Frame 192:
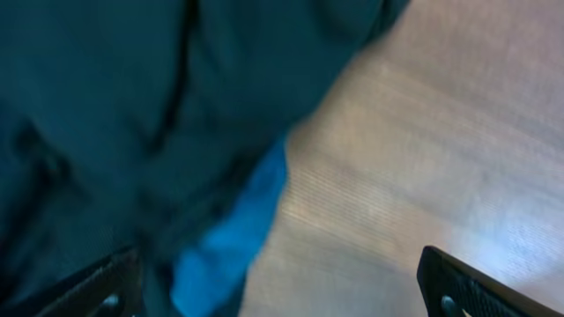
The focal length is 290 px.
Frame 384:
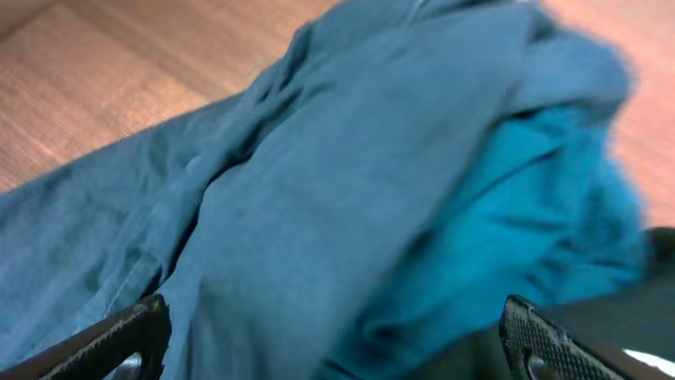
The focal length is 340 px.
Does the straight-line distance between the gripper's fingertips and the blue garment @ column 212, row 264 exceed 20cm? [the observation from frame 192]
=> No.
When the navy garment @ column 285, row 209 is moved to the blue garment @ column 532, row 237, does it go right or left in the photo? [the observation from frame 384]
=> Right.
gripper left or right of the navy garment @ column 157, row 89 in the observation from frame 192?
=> Right.
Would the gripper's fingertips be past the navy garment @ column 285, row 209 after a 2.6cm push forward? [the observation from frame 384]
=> No.
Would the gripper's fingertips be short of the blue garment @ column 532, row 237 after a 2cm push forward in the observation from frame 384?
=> Yes.
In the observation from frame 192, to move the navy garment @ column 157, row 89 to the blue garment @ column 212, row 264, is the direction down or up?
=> Down.
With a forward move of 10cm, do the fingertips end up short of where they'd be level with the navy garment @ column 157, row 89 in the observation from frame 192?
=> No.
